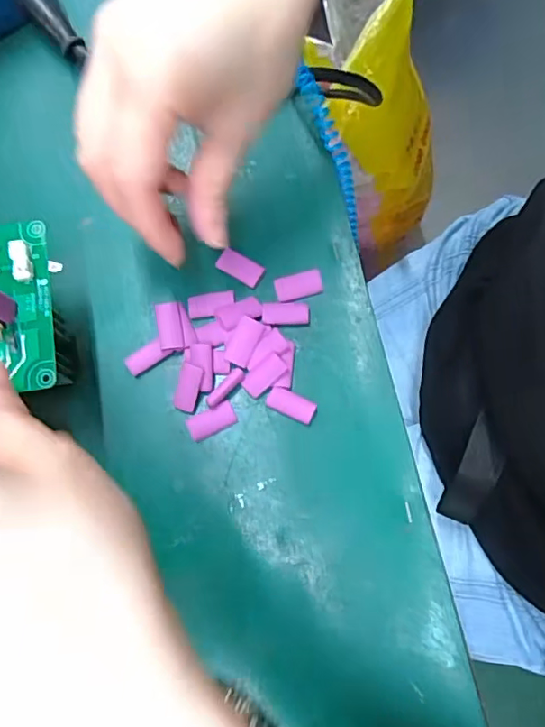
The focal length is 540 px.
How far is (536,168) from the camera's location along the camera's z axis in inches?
47.21

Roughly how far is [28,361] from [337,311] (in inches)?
6.12

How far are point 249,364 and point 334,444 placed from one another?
2.38 inches

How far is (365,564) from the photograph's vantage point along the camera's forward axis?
0.263m

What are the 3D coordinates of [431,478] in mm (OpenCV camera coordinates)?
(123, 89, 418)

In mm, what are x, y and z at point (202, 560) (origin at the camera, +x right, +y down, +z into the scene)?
(-35, 99, 268)

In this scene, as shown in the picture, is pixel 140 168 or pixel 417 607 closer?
pixel 140 168

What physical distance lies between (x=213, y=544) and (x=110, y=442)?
0.075 meters

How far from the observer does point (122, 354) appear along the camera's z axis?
294 mm

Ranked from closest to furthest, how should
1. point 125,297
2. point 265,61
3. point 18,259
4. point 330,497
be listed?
point 265,61 → point 18,259 → point 330,497 → point 125,297

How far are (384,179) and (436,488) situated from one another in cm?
39.6

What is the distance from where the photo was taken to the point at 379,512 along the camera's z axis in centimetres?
26.9

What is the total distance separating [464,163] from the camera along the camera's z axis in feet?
3.914

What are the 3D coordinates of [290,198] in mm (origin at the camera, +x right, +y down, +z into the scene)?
(10, -95, 324)

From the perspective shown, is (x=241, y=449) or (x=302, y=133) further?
(x=302, y=133)

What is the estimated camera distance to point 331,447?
0.278 m

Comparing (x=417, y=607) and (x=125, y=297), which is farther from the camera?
(x=125, y=297)

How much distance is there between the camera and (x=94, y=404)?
28.6 centimetres

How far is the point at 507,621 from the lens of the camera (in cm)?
39.1

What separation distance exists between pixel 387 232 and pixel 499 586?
0.574 meters

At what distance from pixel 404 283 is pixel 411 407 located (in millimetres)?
108

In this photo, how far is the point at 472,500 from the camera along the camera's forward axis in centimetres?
35.7

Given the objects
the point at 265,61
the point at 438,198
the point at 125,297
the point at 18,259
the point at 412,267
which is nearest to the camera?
the point at 265,61
